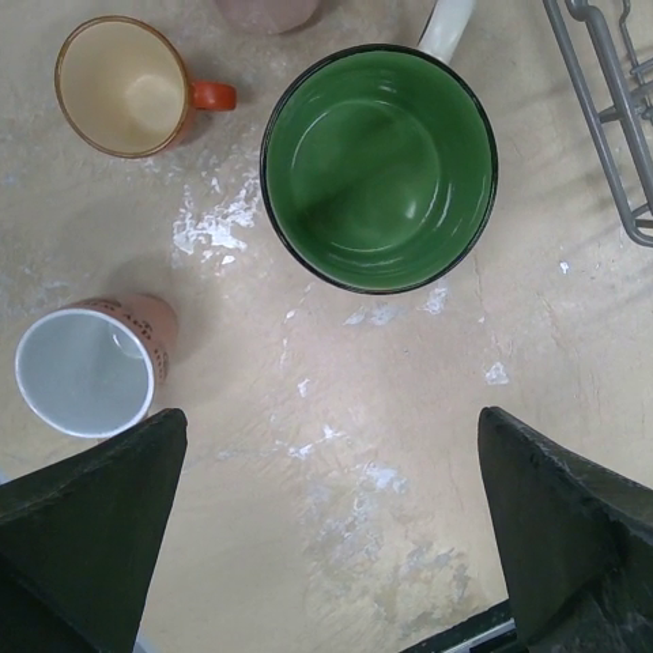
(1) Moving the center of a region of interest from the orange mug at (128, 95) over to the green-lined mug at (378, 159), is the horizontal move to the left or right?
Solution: Right
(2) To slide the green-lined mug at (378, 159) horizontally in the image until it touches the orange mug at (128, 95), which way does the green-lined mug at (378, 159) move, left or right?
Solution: Left
